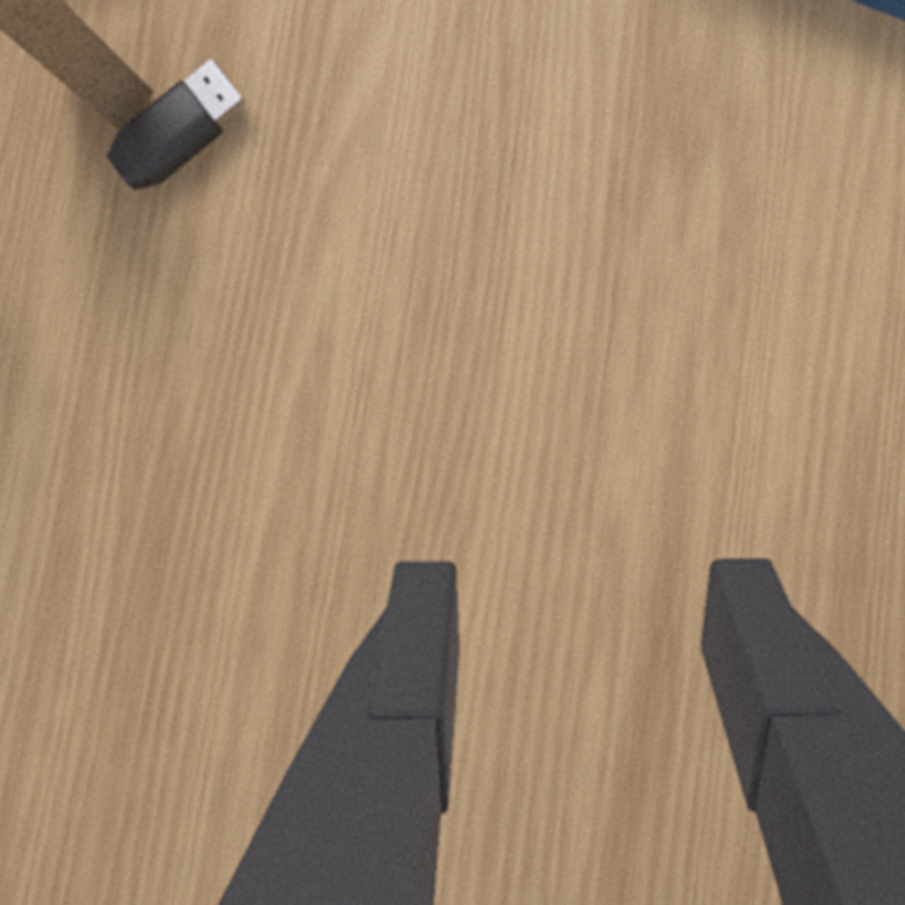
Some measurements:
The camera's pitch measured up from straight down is 14 deg.
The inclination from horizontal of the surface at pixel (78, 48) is 90 deg.
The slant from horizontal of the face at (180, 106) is 0 deg.
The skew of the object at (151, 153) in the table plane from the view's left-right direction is 37 deg.
